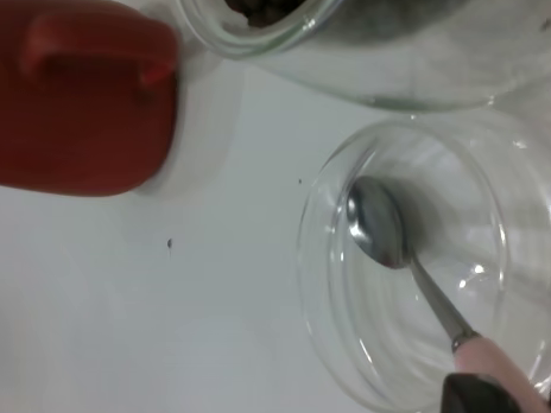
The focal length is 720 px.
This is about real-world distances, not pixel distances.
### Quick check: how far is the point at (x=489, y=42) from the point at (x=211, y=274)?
157 millimeters.

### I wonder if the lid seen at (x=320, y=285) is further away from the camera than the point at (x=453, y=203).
Yes.

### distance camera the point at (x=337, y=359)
232 millimeters.

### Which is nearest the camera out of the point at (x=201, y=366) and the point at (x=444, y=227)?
The point at (x=444, y=227).

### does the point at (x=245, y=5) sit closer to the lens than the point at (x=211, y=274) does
Yes.

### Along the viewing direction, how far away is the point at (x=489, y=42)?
181 millimeters.

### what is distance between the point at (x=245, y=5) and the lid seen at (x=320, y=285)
116 millimeters.

